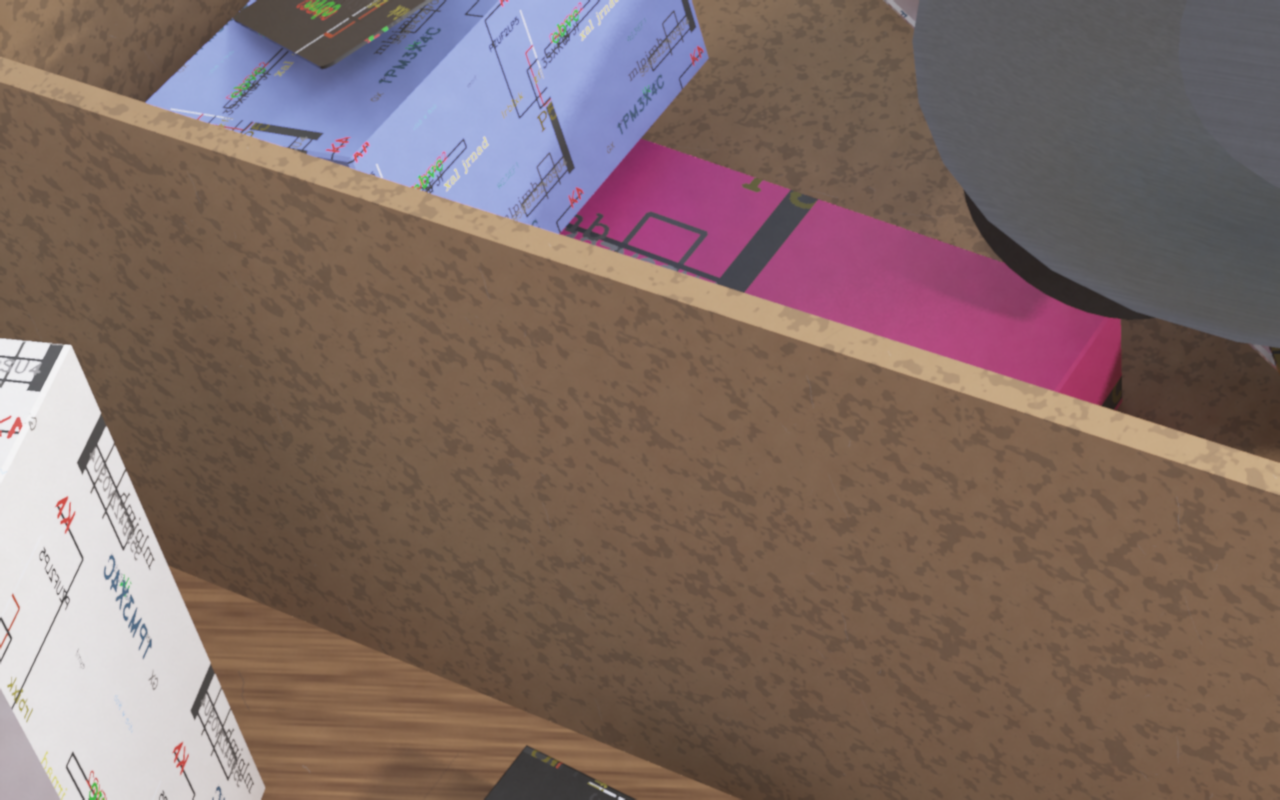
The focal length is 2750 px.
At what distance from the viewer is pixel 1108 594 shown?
1.627 feet

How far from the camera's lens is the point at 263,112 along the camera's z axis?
637mm

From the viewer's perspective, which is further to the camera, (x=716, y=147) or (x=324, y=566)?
(x=716, y=147)

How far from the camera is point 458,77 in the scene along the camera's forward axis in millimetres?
639

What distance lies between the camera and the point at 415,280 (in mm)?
541

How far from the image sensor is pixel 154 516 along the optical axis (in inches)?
26.91

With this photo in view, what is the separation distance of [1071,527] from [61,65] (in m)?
0.340

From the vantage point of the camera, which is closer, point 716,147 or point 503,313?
point 503,313

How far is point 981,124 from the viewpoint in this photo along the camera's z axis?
571 millimetres

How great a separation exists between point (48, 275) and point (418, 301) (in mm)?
116

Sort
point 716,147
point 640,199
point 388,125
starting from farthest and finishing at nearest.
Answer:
point 716,147
point 640,199
point 388,125

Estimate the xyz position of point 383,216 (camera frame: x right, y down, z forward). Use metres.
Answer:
(-0.049, -0.035, 0.530)

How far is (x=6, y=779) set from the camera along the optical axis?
1.799 ft

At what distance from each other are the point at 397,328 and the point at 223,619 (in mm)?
156

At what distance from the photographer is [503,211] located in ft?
2.175

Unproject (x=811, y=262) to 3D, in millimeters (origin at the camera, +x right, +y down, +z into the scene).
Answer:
(42, -34, 682)

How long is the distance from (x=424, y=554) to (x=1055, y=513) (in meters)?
0.184

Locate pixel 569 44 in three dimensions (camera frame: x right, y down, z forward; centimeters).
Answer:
(-1.7, -8.7, 67.3)

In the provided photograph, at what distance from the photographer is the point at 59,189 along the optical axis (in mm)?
589

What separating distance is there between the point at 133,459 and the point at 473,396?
0.453 feet

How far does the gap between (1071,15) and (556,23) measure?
0.132m

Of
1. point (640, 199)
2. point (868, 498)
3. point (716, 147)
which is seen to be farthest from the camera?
point (716, 147)
